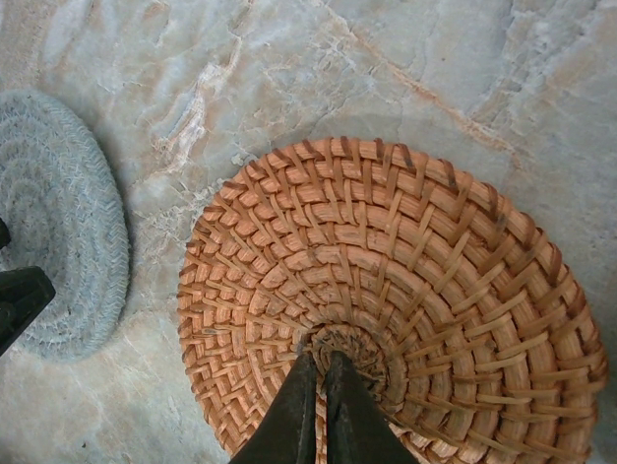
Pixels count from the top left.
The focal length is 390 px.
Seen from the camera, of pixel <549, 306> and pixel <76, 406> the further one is pixel <76, 406>.
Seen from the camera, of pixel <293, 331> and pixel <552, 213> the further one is pixel <293, 331>.
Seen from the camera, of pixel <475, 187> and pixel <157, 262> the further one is pixel <157, 262>.
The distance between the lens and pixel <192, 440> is thirteen centimetres.
